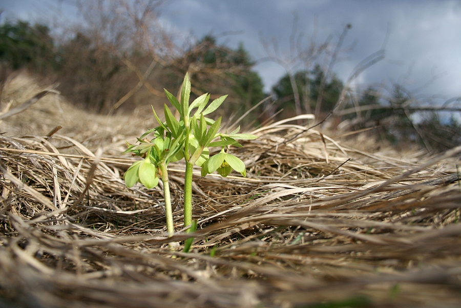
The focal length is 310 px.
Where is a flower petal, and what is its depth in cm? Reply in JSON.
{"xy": [148, 174], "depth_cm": 29.0}
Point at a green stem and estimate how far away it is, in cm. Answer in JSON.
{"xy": [167, 199], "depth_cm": 31.3}
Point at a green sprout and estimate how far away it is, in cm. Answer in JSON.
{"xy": [185, 147], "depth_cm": 32.0}
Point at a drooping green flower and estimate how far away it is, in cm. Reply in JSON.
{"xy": [223, 165], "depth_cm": 34.6}
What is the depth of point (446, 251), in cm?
21.6
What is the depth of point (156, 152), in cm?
31.7
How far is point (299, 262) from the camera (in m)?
0.246
